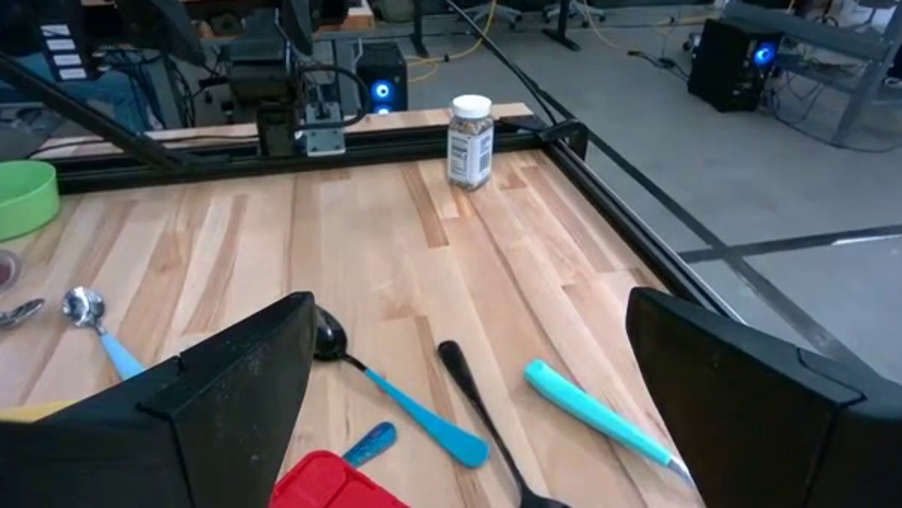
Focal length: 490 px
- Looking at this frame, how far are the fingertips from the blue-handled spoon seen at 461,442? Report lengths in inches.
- 9.9 in
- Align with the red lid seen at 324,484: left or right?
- left
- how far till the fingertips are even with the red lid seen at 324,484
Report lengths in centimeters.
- 7.6 cm
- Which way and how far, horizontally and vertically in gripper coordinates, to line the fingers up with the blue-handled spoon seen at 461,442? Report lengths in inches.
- right by 0.2 in and down by 7.5 in
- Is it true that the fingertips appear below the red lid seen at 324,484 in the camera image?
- no
